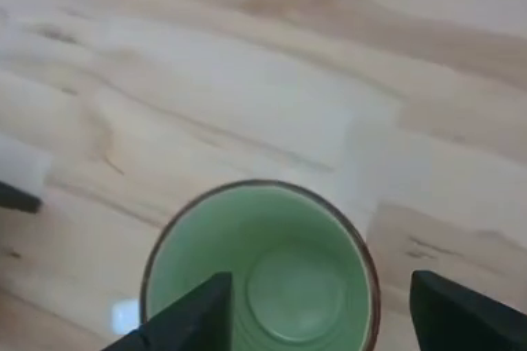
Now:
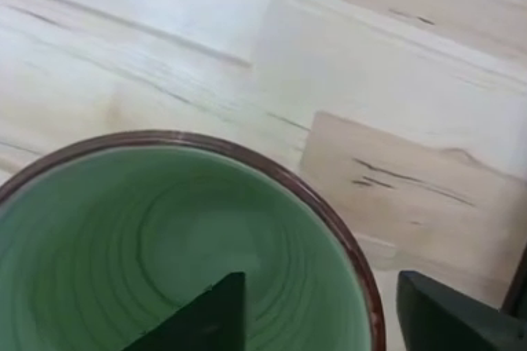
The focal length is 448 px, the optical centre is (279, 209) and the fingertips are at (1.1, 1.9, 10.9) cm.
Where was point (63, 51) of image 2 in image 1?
[218, 160]
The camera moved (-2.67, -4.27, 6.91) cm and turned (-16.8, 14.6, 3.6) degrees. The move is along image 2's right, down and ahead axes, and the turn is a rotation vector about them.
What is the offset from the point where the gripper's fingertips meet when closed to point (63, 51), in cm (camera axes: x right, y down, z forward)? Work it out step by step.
Match in image 1: (218, 160)
Lens distortion: small
Without the rotation = (218, 160) rotated by (16.8, -14.6, -3.6) degrees = (75, 17)
Disparity in y = 17 − 51 = -34 px
Pixels from centre = 17 − 209 = -192 px
Depth = (focal length × move down − pixels from centre × move ahead) / disparity = (448 × (-4.27) − (-192) × 6.91) / (-34) = (-1912.96 − (-1326.72)) / (-34) = -586.24 / (-34) = 17.2 cm
Right of the camera = (x − centre x) × depth / focal length = (63 − 279) × 17.2 / 448 = -8.3 cm
Down from the camera = (y − centre y) × depth / focal length = (51 − 209) × 17.2 / 448 = -6.1 cm
From the fingertips = (right, down, depth) − fingertips = (-8.3, -6.1, 17.2) − (1.1, 1.9, 10.9) = (-9.4, -8.0, 6.3) cm
Between the fingers? no
